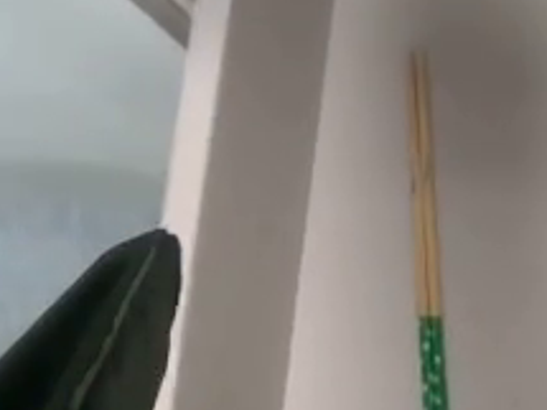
Query: How far away from the viewer does the chopsticks at (428, 253) sit?
A. 28.0 in
B. 19.2 in
Result: B.
Query: From this vantage point, how far off is the drawer at (225, 327)?
A. 16.4 in
B. 8.9 in
Result: A.
Query: Distance of pixel (334, 250) from the lens?
A. 19.8 in
B. 10.7 in
Result: A.
